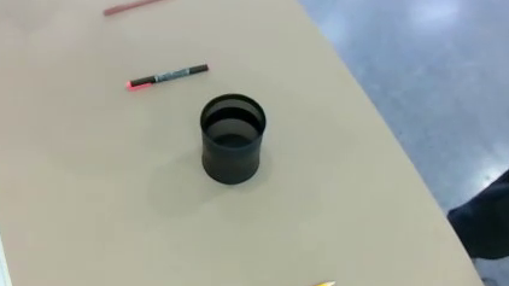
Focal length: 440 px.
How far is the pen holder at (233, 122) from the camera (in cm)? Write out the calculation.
Real size: about 12.0 cm
Opposite edges: (233, 94), (233, 184)
Apparent size = 184 - 94 = 90 px
Distance = focal length * real size / apparent size = 440 * 12.0 / 90 = 58.7 cm
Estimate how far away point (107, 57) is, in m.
0.695
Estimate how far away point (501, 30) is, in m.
2.185
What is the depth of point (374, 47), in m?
2.021
